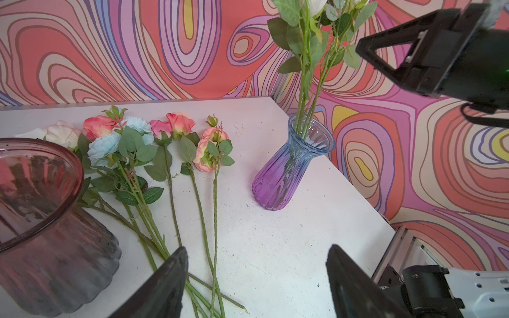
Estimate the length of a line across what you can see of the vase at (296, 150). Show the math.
Physical size ≈ 22.5 cm
Endpoints: (255, 199), (320, 123)
Size in the image = √((320 - 255)² + (199 - 123)²) = 100 px
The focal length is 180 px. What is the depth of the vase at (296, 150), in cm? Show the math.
Distance = focal length · physical size / size in the image = 180 · 22.5 / 100 = 40.5 cm
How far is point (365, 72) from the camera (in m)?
0.606
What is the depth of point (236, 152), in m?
0.551
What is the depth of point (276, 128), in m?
0.716
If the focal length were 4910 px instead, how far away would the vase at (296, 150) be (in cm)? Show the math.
Distance = focal length · physical size / size in the image = 4910 · 22.5 / 100 = 1104.8 cm
